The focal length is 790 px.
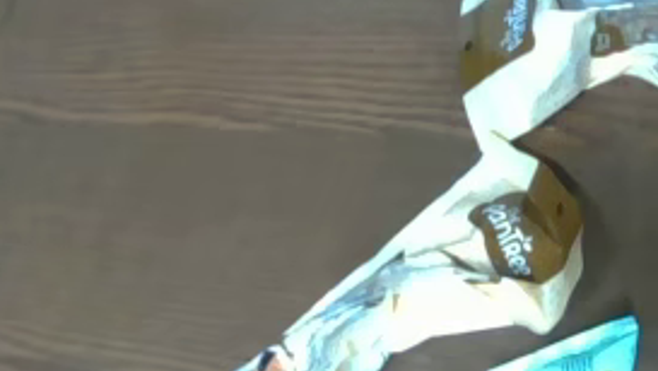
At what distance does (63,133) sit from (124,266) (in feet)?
0.451

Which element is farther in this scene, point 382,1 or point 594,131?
point 382,1

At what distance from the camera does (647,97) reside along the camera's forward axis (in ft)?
1.554

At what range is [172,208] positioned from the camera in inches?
22.86

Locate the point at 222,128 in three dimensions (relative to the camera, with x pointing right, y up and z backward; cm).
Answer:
(-7.4, 4.1, -59.3)

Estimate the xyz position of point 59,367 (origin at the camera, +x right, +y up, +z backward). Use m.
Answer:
(-0.180, -0.124, -0.562)

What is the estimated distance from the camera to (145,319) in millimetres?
550

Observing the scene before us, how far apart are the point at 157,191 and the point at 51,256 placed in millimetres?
91

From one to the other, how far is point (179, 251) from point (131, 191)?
69 mm

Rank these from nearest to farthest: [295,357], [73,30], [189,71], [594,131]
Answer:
[295,357], [594,131], [189,71], [73,30]

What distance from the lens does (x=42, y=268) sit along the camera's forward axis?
1.976 feet

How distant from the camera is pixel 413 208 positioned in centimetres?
50.6

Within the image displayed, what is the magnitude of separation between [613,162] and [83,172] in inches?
15.42

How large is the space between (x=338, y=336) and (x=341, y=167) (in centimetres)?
14.7

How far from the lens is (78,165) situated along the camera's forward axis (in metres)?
0.631

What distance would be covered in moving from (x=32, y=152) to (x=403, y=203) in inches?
12.34

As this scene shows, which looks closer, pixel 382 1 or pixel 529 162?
pixel 529 162

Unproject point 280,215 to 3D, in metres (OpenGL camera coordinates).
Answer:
(-0.030, -0.021, -0.542)

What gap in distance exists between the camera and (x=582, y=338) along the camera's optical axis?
1.327 feet

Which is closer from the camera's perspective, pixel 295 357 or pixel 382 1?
pixel 295 357

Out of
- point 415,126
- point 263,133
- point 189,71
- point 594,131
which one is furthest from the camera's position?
point 189,71

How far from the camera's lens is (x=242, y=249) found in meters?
0.543

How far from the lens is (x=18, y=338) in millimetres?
585
